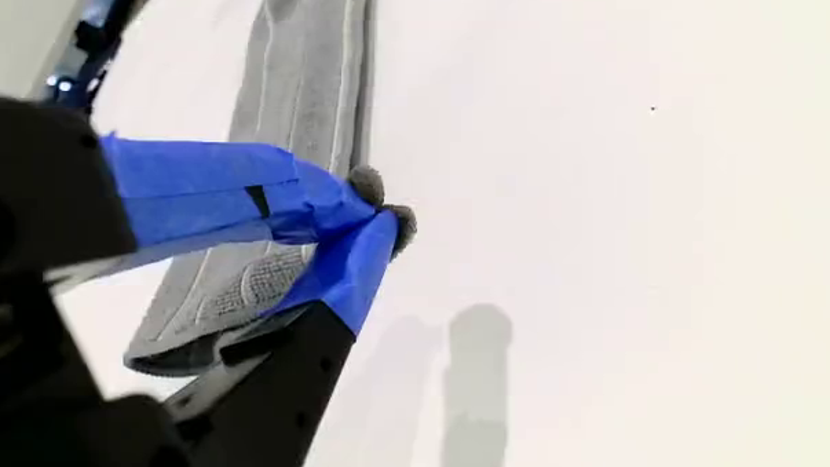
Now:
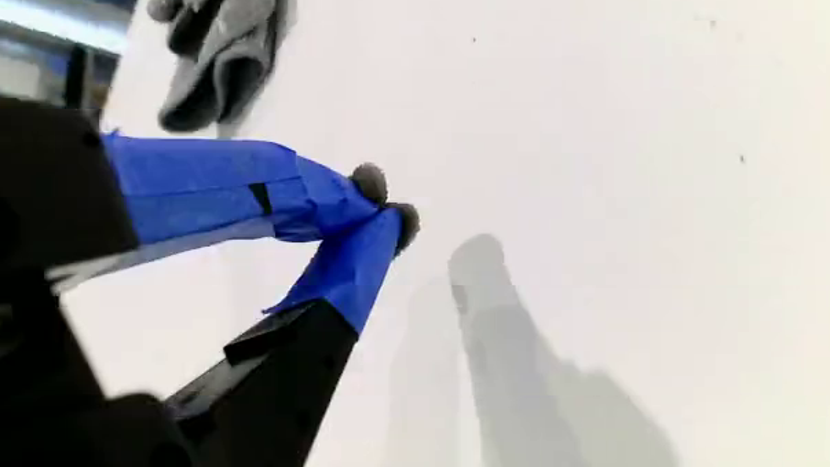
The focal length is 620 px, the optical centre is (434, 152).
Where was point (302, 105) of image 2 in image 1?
[425, 76]
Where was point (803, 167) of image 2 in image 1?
out of view
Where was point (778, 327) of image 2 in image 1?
out of view
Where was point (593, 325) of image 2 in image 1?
out of view
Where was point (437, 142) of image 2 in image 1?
[569, 203]
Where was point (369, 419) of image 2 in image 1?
[398, 442]
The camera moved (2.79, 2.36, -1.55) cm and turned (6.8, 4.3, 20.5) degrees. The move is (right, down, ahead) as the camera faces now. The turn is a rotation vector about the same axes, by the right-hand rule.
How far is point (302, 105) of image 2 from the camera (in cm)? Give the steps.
In image 1: (425, 76)
Lens distortion: small
Corrected for the turn = (425, 76) rotated by (-6.8, -4.3, -20.5) degrees = (366, 164)
Parallax in x = 366 − 302 = 64 px
Pixels from centre = 366 − 434 = -68 px
Depth = (focal length × move right − pixels from centre × move ahead) ÷ parallax = (620 × 2.79 − (-68) × (-1.55)) ÷ 64 = (1729.8 − 105.4) ÷ 64 = 1624.4 ÷ 64 = 25.4 cm
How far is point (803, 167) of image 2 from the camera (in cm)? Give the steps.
In image 1: out of view, so can't triangulate
Estimated depth ≈ 9.7 cm
